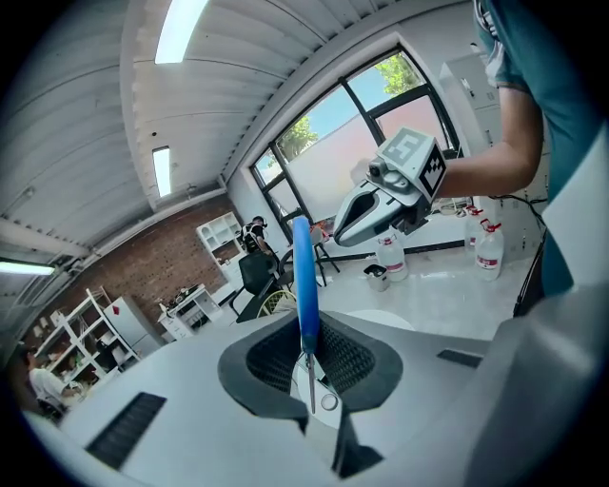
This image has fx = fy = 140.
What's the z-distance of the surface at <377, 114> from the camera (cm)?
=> 164.2cm
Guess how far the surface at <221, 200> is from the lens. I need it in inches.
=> 163.9in
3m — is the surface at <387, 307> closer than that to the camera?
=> yes
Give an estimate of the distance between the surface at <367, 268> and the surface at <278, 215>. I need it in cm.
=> 293.5cm
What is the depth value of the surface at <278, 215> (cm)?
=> 405.7cm
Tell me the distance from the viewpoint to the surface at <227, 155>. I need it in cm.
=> 306.1cm
